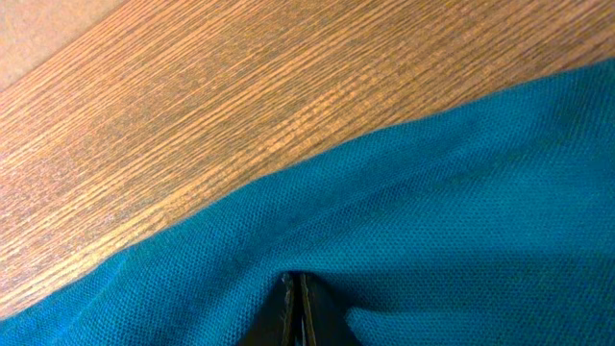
If I'm looking through this camera, how far away is the surface at x=329, y=304? 2.8 inches.
I want to know how far the surface at x=497, y=137 is from the camera. 4.0 inches.
Let me know whether the surface at x=285, y=195 is farther from the camera than 10 inches. Write 1 for yes and 0 for no. 0
What distance separates the surface at x=491, y=40 from the camera? 4.5 inches.
Checking: how far is the surface at x=264, y=224 from my camera right now? 4.3 inches.
Please estimate how far the surface at x=285, y=195 lies from the surface at x=497, y=137. 2.9 inches.
